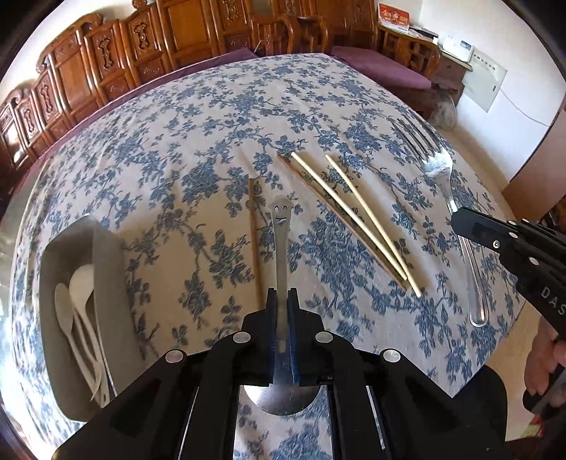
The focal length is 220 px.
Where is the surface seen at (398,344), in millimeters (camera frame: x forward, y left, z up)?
(159, -104, -93)

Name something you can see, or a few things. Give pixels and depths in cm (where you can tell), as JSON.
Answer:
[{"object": "grey tray", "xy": [106, 283], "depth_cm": 14.9}, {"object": "brown chopstick", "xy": [253, 234], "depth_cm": 21.0}, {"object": "fork", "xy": [439, 166], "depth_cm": 12.0}, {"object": "metal spoon", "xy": [281, 226]}]

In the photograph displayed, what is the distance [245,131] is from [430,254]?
288 millimetres

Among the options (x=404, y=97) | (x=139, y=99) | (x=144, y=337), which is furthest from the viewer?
(x=404, y=97)

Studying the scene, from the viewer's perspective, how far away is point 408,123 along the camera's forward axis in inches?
12.10

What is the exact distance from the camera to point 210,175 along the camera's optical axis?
24.7 centimetres

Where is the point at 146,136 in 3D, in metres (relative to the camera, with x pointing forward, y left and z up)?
(0.301, 0.242, 0.186)

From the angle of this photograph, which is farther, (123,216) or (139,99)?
(139,99)

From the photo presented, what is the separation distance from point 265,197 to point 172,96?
399mm

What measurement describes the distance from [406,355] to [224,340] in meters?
0.169

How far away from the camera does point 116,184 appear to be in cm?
25.2

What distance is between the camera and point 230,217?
8.61 inches

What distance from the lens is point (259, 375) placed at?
0.217ft

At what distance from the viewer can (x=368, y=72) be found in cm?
63.3

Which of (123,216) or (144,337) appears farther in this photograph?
(123,216)

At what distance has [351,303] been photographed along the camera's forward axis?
179mm

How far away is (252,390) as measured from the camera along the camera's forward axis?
0.315 feet

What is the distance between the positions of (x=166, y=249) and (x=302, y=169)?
0.584ft
